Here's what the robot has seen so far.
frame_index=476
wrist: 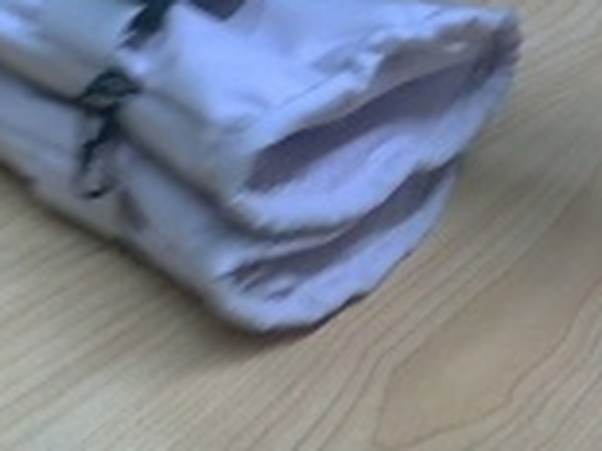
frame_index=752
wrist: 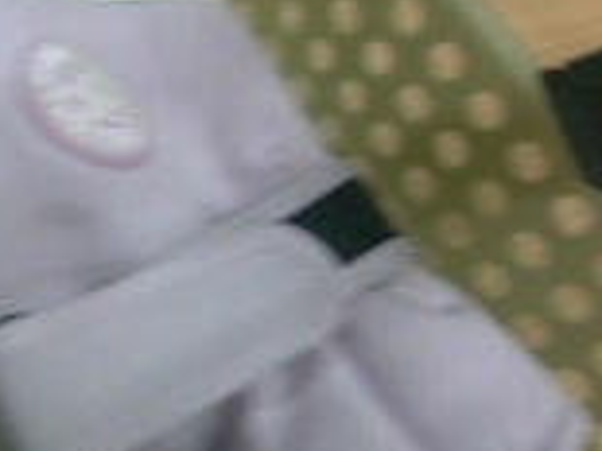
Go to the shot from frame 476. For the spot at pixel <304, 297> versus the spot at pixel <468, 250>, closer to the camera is the spot at pixel <304, 297>.
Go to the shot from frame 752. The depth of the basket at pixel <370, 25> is 0.21 meters.
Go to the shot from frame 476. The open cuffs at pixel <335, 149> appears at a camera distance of 0.19 meters.
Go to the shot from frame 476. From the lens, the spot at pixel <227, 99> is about 0.17 meters away.
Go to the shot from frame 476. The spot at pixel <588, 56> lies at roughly 0.37 meters from the camera.
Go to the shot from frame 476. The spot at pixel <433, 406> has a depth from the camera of 0.19 meters.
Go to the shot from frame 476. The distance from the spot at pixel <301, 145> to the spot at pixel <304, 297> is 0.04 meters.
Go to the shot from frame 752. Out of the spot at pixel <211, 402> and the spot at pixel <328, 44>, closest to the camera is the spot at pixel <211, 402>.
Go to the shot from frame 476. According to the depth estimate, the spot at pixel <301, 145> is 0.18 meters from the camera.
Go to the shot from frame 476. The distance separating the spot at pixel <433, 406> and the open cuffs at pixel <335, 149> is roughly 0.06 meters.
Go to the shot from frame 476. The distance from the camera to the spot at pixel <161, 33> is 0.18 meters.
